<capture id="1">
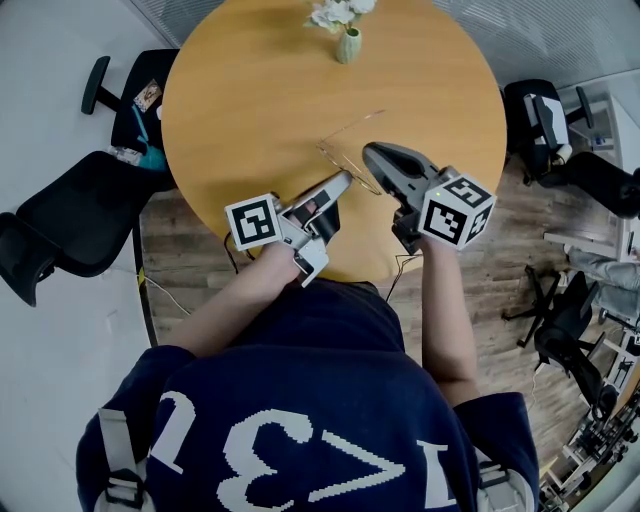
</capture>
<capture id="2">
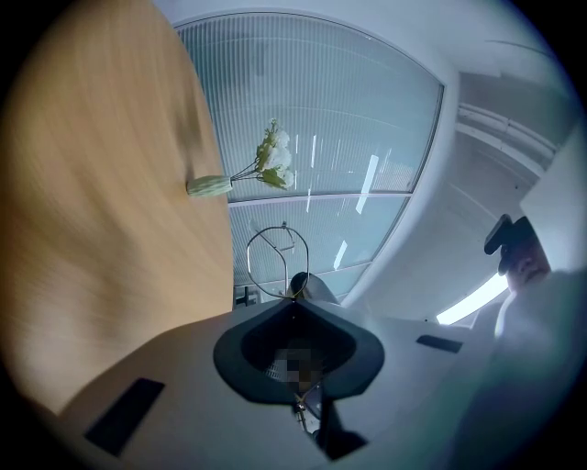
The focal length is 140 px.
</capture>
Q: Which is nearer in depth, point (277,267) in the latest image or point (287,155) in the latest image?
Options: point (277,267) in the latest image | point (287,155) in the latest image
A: point (287,155) in the latest image
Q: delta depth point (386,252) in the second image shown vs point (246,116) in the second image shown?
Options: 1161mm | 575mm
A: 1161mm
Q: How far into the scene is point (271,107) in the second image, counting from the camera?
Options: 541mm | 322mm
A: 541mm
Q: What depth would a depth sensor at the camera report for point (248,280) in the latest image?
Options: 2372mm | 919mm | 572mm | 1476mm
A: 1476mm
